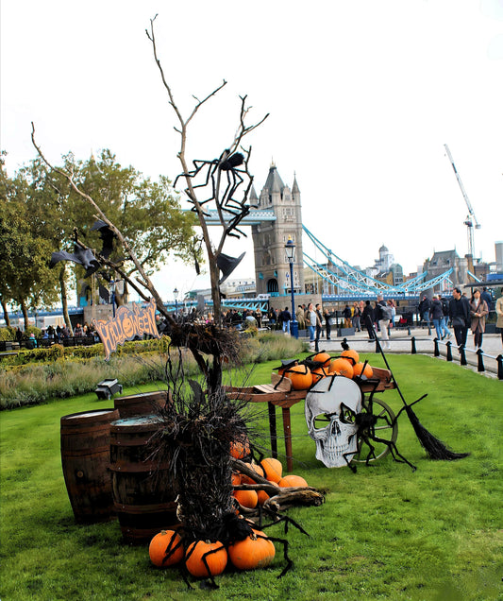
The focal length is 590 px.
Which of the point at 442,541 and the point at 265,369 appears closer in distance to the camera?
the point at 442,541

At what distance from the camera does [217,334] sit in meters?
3.98

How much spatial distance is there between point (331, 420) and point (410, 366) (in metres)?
7.90

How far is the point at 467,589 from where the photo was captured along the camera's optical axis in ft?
11.1

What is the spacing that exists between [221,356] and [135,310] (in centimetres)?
809

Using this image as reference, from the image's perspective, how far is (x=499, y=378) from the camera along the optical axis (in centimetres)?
1038

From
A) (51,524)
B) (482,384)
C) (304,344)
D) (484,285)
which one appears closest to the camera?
(51,524)

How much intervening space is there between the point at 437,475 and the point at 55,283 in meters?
30.5

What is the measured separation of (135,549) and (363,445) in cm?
314

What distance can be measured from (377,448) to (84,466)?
3.14 m

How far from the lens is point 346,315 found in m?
34.0

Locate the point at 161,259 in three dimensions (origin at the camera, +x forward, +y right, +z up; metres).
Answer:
(41.44, -6.32, 2.89)

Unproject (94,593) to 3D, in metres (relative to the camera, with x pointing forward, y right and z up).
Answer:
(3.76, -1.00, -1.87)

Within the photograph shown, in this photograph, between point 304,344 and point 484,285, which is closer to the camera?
point 304,344

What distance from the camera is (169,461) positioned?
396 centimetres

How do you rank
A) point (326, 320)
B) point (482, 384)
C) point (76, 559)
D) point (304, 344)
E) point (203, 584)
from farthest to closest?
point (326, 320), point (304, 344), point (482, 384), point (76, 559), point (203, 584)

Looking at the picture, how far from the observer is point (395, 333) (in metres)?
28.9

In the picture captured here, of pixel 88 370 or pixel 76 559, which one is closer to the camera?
pixel 76 559

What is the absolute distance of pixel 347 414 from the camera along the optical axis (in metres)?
6.11

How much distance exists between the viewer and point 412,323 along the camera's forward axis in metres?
36.8

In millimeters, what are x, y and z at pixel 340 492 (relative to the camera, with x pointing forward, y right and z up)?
(5191, 783, -1695)

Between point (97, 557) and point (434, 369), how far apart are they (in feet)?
30.3

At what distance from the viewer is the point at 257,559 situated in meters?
3.84
